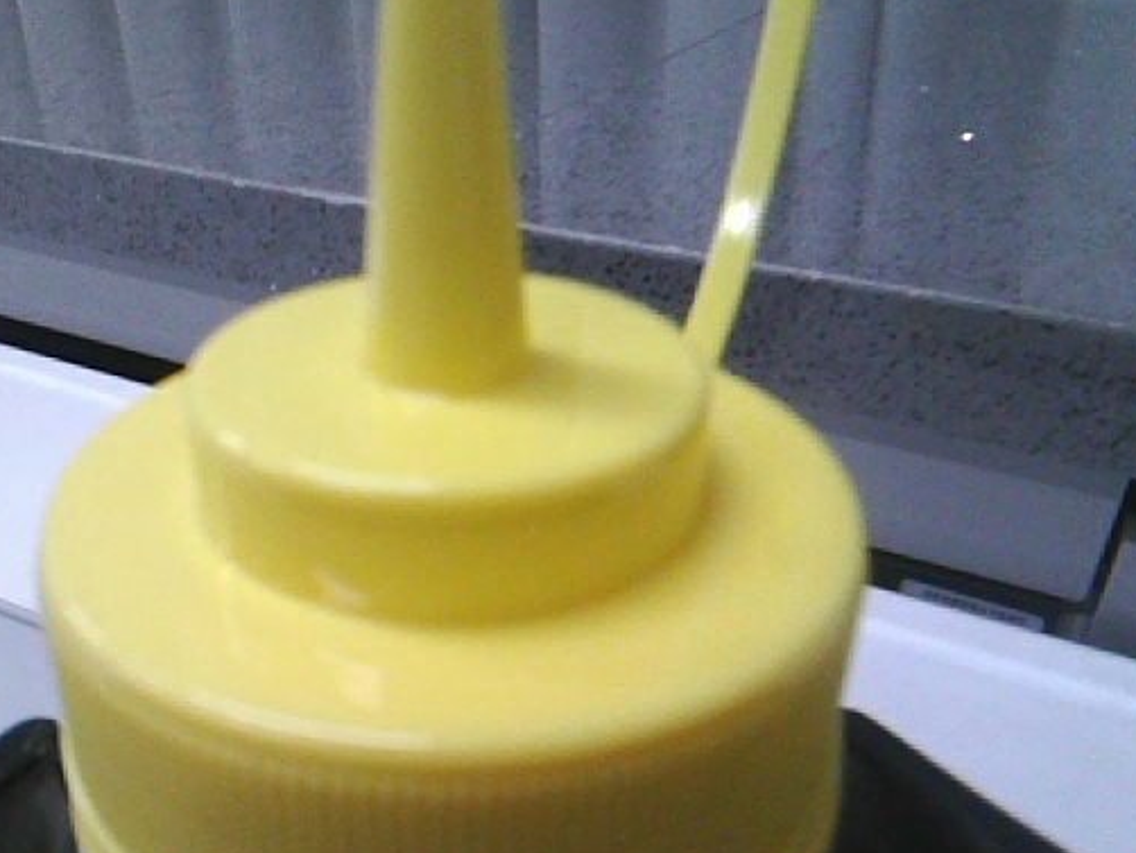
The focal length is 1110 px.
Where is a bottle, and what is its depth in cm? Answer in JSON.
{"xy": [451, 593], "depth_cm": 6.6}
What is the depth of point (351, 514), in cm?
6.5
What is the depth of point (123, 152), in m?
0.41
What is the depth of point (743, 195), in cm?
12.8
